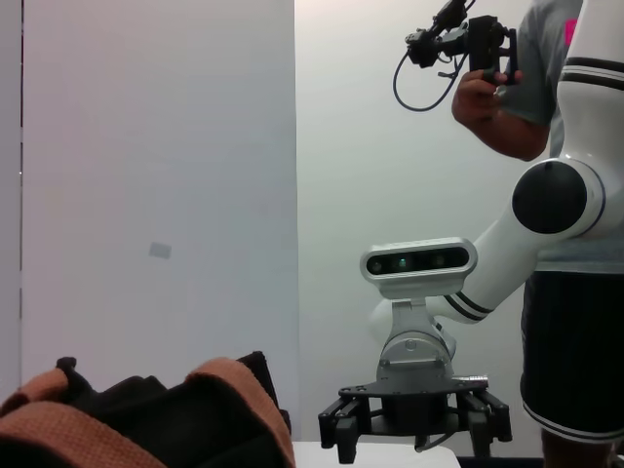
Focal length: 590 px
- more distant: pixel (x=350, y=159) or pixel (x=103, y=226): pixel (x=350, y=159)
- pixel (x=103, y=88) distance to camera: 0.786 m
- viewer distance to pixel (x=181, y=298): 0.761 m
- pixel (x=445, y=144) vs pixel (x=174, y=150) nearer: pixel (x=174, y=150)
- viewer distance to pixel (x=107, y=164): 0.775 m
